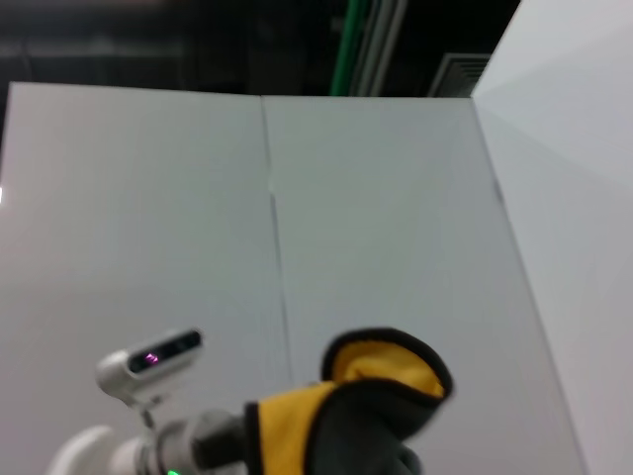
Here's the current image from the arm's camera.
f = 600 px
In camera coordinates, pixel (83, 52) has a depth of 2799 mm.
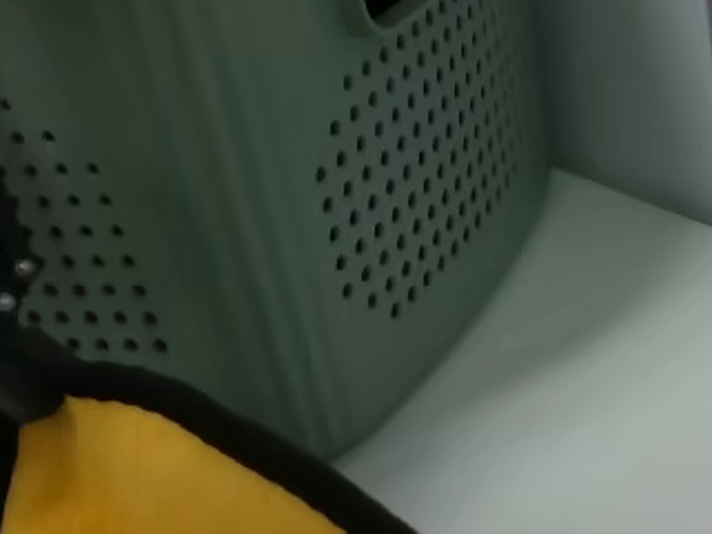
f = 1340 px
In camera coordinates, the box near (298, 116) has a depth of 374 mm.
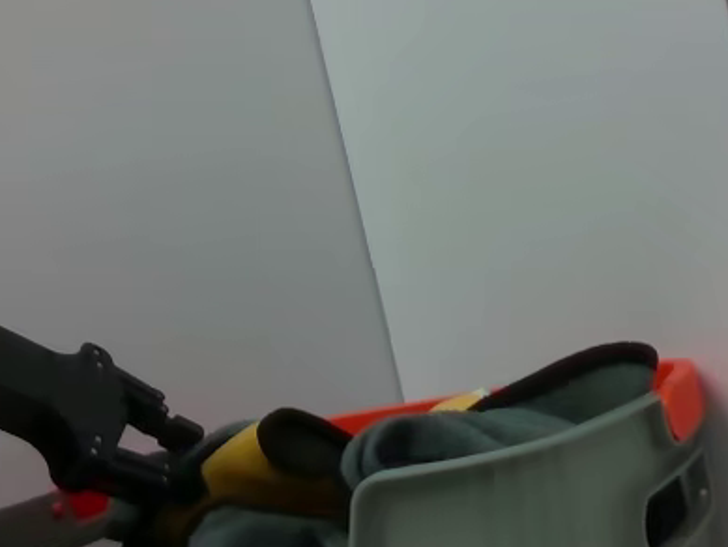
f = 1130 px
In camera coordinates, the towel near (429, 443) has a depth of 456 mm.
